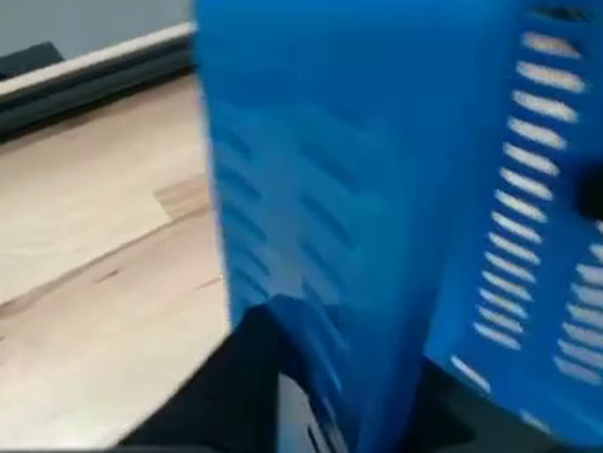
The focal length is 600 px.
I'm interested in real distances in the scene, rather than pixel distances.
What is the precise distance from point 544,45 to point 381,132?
9.5 cm

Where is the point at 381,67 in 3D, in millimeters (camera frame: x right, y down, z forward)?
(8, -16, 63)

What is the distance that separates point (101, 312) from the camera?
315 mm

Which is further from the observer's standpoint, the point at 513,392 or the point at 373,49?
the point at 513,392

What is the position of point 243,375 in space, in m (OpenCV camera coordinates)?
(-0.007, 0.019, 0.075)

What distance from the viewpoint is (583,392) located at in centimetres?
17.4

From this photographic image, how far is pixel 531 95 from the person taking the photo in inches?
5.81

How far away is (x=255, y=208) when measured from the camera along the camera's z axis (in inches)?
3.68

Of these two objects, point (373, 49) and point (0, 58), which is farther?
point (0, 58)

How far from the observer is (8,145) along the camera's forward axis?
34.6 centimetres

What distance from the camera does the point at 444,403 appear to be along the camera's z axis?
0.069 meters

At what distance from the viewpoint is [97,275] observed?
324 millimetres

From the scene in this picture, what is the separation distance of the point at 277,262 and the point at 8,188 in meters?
0.294

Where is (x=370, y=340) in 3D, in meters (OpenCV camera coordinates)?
(0.008, 0.014, 0.074)

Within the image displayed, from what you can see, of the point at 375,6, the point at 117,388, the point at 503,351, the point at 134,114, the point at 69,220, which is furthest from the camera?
the point at 134,114

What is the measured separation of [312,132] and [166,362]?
262 mm

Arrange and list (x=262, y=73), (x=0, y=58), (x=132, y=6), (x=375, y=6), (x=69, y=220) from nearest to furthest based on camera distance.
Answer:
(x=375, y=6) < (x=262, y=73) < (x=69, y=220) < (x=0, y=58) < (x=132, y=6)

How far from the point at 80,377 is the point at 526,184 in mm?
234

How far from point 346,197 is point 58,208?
0.992 feet

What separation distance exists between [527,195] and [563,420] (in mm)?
67

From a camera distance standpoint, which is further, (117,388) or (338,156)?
(117,388)

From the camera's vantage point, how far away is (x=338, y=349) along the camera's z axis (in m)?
0.080

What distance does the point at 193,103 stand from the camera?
406mm
